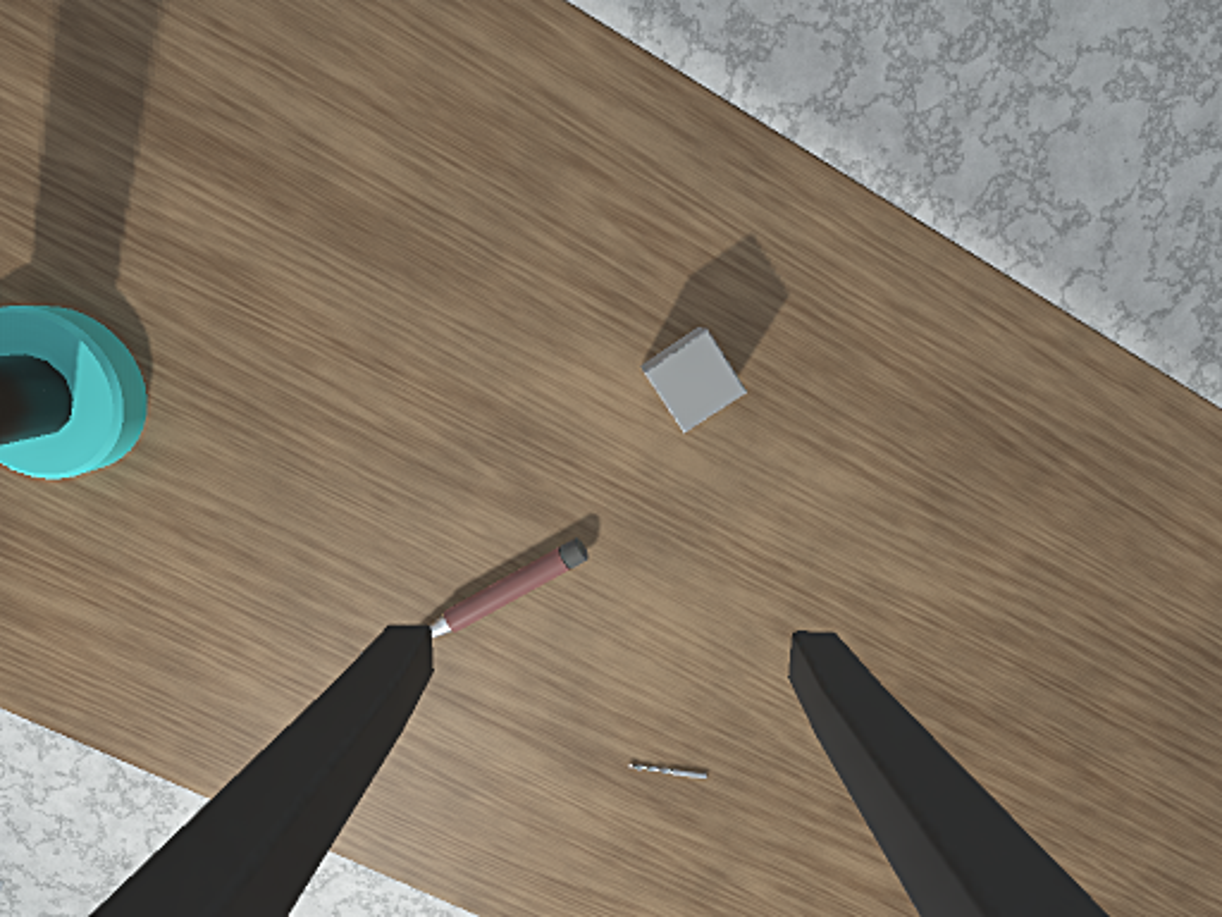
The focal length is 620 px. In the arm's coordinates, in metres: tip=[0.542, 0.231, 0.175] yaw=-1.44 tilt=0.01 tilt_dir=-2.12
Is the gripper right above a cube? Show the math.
Cube: at (693, 378)
Where the gripper would land: (612, 435)
Error right in the picture: about 0.039 m
Error up in the picture: about 0.036 m
Picture right, in the arm's axes = (cos(yaw), sin(yaw)) = (cos(-1.44), sin(-1.44)) = (0.130, -0.991)
Picture up, in the arm's axes = (-sin(yaw), cos(yaw)) = (0.991, 0.130)
Move = error right * picture right + error up * picture up = 0.039 * (0.130, -0.991) + 0.036 * (0.991, 0.130) = (0.041, -0.034) m
New position = tip + move = (0.542, 0.231) + (0.041, -0.034) = (0.583, 0.197) m
Length of the move = sqrt(0.041^2 + (-0.034)^2) = 0.053 m
Lined up (within 0.02 m)? 0.053 >= 0.02, so no
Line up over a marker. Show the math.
Marker: at (511, 588)
Where the gripper would land: (612, 435)
Error right in the picture: about -0.055 m
Error up in the picture: about -0.086 m
Picture right, in the arm's axes = (cos(yaw), sin(yaw)) = (cos(-1.44), sin(-1.44)) = (0.130, -0.991)
Picture up, in the arm's axes = (-sin(yaw), cos(yaw)) = (0.991, 0.130)
Move = error right * picture right + error up * picture up = -0.055 * (0.130, -0.991) + (-0.086) * (0.991, 0.130) = (-0.092, 0.043) m
New position = tip + move = (0.542, 0.231) + (-0.092, 0.043) = (0.450, 0.274) m
Length of the move = sqrt((-0.092)^2 + 0.043^2) = 0.102 m
Lined up before moving (within 0.02 m)? 0.102 >= 0.02, so no
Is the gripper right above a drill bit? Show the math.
Drill bit: at (676, 772)
Where the gripper would land: (612, 435)
Error right in the picture: about 0.045 m
Error up in the picture: about -0.214 m
Picture right, in the arm's axes = (cos(yaw), sin(yaw)) = (cos(-1.44), sin(-1.44)) = (0.130, -0.991)
Picture up, in the arm's axes = (-sin(yaw), cos(yaw)) = (0.991, 0.130)
Move = error right * picture right + error up * picture up = 0.045 * (0.130, -0.991) + (-0.214) * (0.991, 0.130) = (-0.206, -0.072) m
New position = tip + move = (0.542, 0.231) + (-0.206, -0.072) = (0.336, 0.159) m
Length of the move = sqrt((-0.206)^2 + (-0.072)^2) = 0.218 m
Lined up (within 0.02 m)? 0.218 >= 0.02, so no
